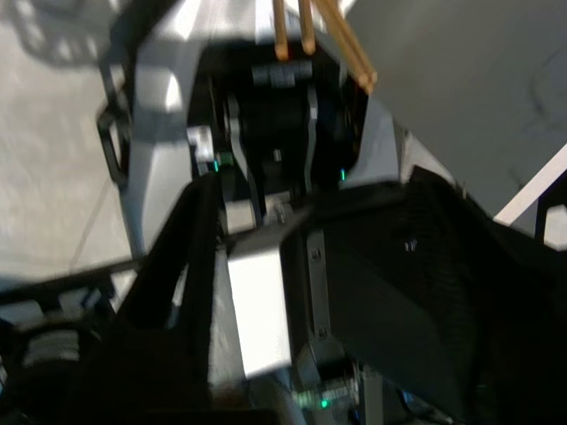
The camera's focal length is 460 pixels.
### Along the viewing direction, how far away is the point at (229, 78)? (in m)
Its depth is about 0.733 meters.

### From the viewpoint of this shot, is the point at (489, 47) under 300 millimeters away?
Yes.

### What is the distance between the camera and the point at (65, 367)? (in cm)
The camera is 33.6 centimeters from the point at (65, 367).

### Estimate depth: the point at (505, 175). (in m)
Its depth is about 0.228 meters.

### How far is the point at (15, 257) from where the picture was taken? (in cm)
The depth is 107.6 centimeters.

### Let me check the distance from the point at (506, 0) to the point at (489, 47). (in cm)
It comes to 2.8 centimeters.

